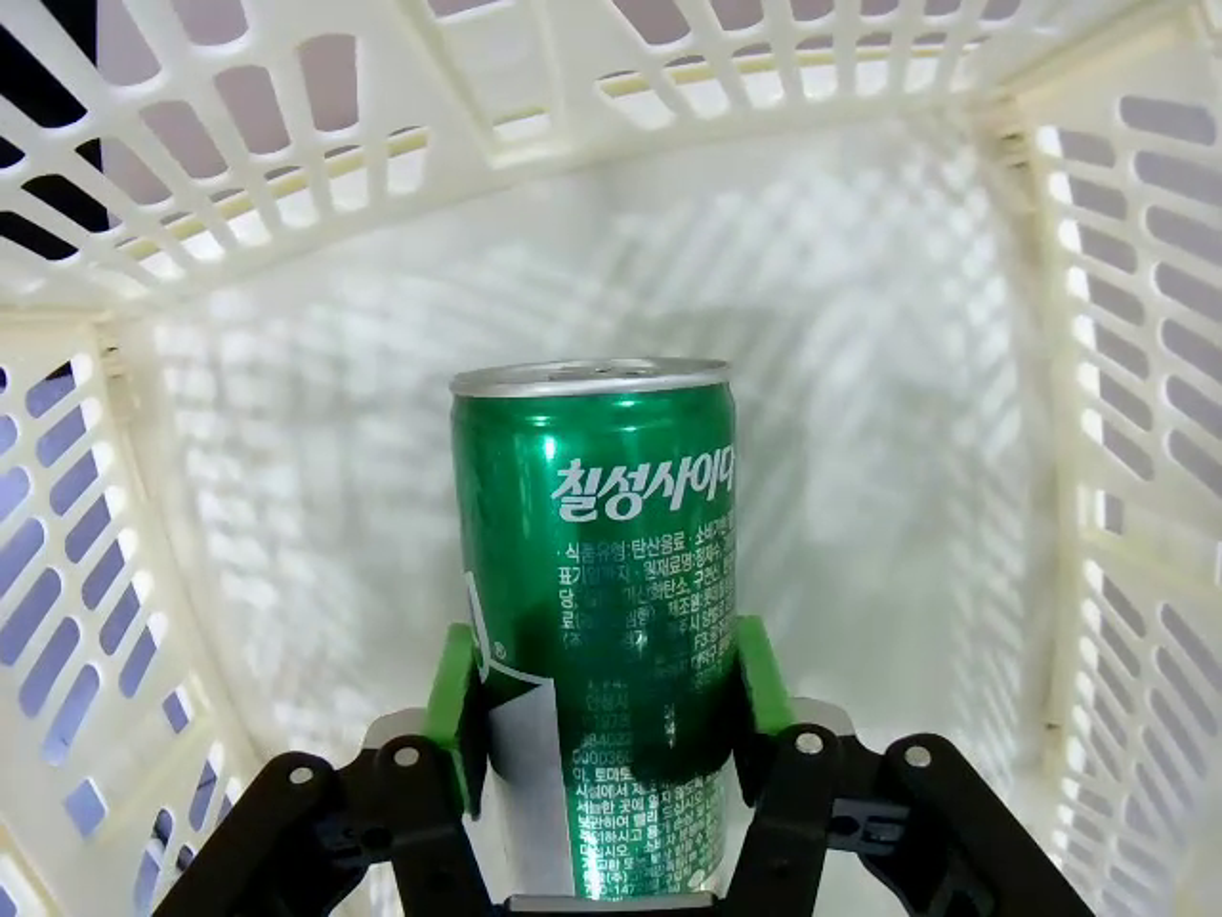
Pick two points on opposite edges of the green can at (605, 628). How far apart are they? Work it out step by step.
True size ≈ 4.5 cm
Endpoints: (476, 633), (732, 625)
Size in the image = √((732 - 476)² + (633 - 625)²) = 256 px
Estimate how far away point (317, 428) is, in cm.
15.5
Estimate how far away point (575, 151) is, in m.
0.133
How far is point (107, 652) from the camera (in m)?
0.124
